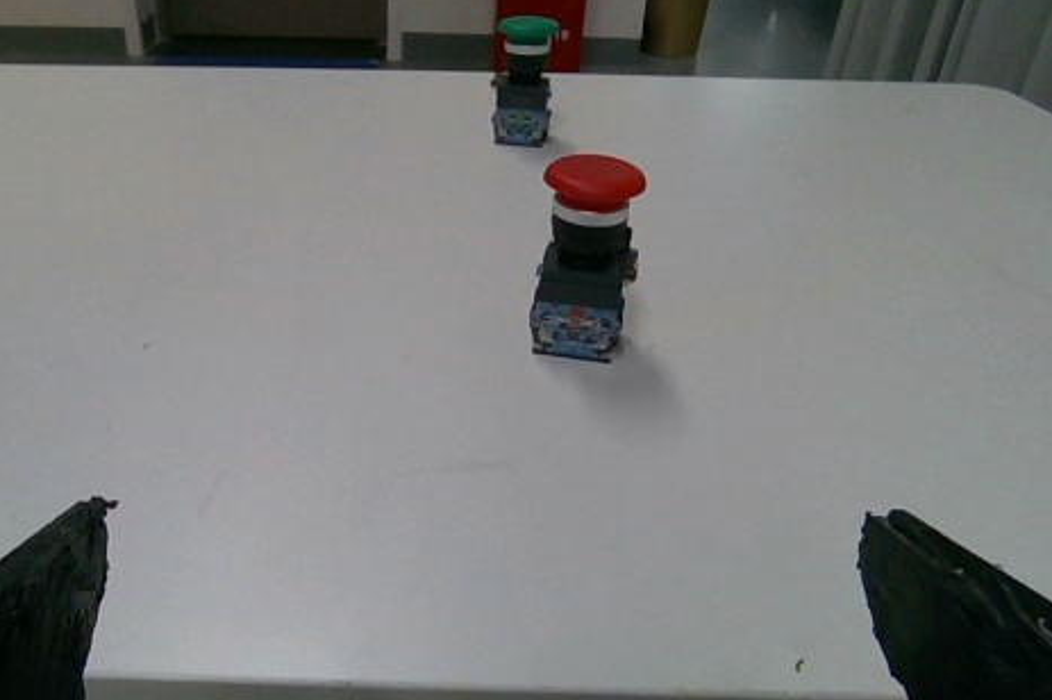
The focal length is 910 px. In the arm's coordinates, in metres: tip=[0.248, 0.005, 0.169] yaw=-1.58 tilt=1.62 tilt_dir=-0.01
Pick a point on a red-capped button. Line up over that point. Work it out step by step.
Red-capped button: pixel (589, 260)
Where the gripper would land: below the picture
Gap right in the picture ≈ 0.061 m
Gap up in the picture ≈ 0.241 m
Picture right, in the arm's axes = (cos(yaw), sin(yaw)) = (cos(-1.58), sin(-1.58)) = (-0.009, -1.000)
Picture up, in the arm's axes = (-sin(yaw), cos(yaw)) = (1.000, -0.009)
Move = gap right × picture right + gap up × picture up = 0.061 × (-0.009, -1.000) + 0.241 × (1.000, -0.009) = (0.240, -0.063) m
New position = tip + move = (0.248, 0.005) + (0.240, -0.063) = (0.488, -0.058) m
Length of the move = √(0.240² + (-0.063)²) = 0.248 m
Lined up before moving (within 0.02 m)? 0.248 ≥ 0.02, so no
